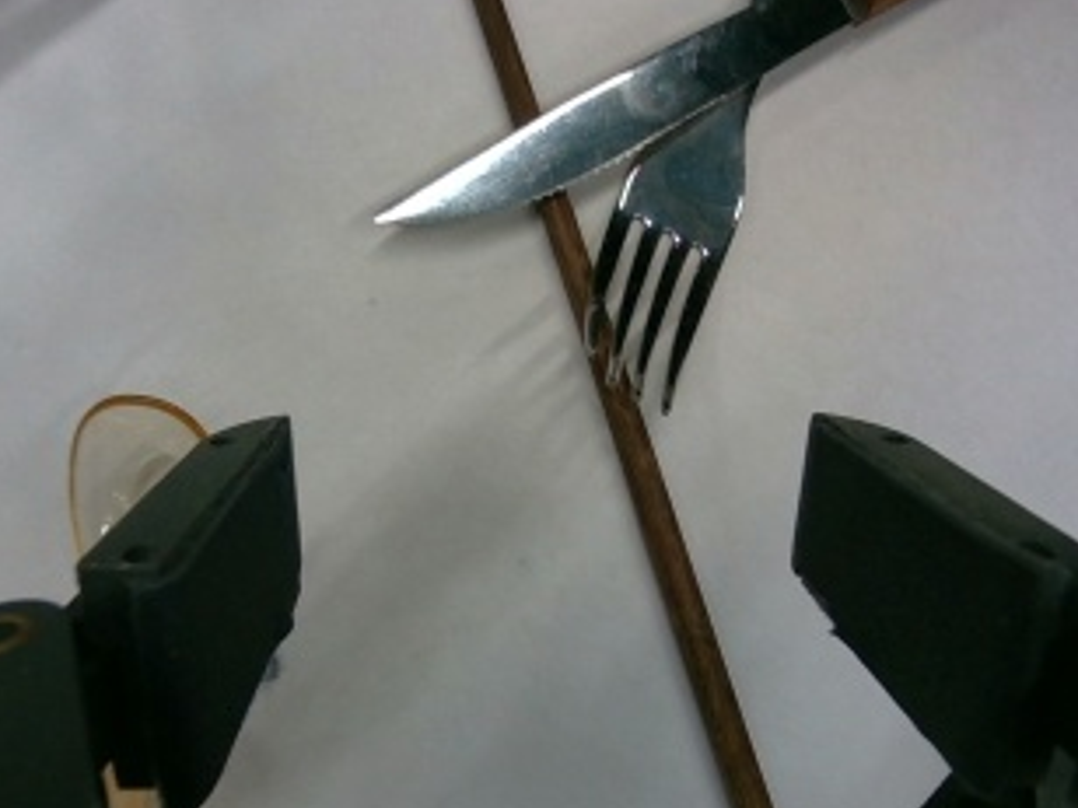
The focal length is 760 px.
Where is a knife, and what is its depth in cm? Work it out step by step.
Pixel: (642, 103)
Edges: (627, 72), (661, 133)
Size in pixels = sqrt((661 - 627)**2 + (133 - 72)**2) = 70 px
True size ~ 1.3 cm
Distance from the camera = focal length * true size / size in pixels = 760 * 1.3 / 70 = 14.1 cm
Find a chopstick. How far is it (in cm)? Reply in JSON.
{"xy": [666, 554], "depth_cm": 14.5}
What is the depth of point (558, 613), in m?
0.143
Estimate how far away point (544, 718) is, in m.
0.141
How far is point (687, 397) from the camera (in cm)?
14.9
